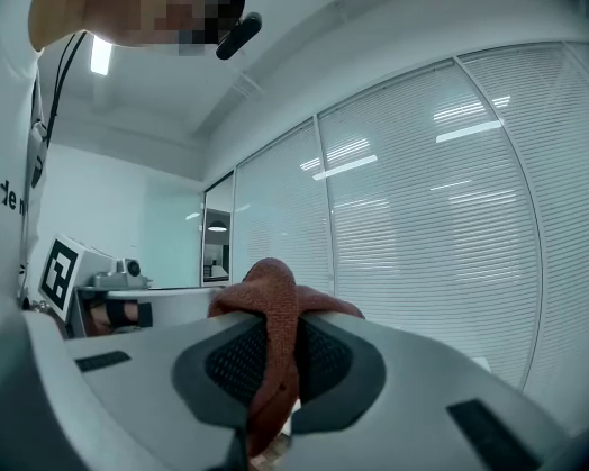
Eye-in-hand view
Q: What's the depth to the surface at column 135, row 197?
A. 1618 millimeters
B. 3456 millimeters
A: A
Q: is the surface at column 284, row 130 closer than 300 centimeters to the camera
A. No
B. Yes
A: B
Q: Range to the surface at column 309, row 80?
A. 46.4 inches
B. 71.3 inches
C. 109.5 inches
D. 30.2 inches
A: A
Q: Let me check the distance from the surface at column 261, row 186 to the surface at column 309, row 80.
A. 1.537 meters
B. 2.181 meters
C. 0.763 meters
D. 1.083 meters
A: D
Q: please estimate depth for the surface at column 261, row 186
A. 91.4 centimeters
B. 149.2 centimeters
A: B
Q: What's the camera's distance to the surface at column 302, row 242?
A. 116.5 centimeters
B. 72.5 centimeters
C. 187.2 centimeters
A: A
